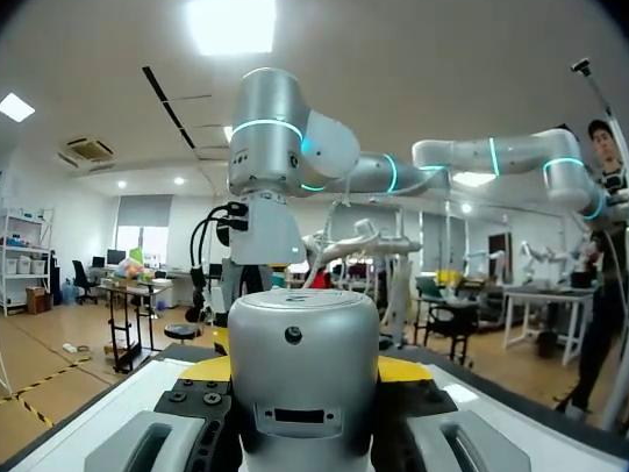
Input: I want to know how far the point at (452, 104) is from the camera.
Output: 199 cm
Input: I want to know how far the probe at pixel (302, 408) is from the camera.
Output: 6 cm
Input: I want to know how far the point at (485, 348) is from the camera.
Output: 237 cm
Input: I want to know how far the point at (156, 129) is from the camera.
Output: 247 cm
Input: I want to know how far the point at (219, 154) is from the camera.
Output: 345 cm
Input: I want to know how far the point at (337, 94) is from the camera.
Output: 216 cm
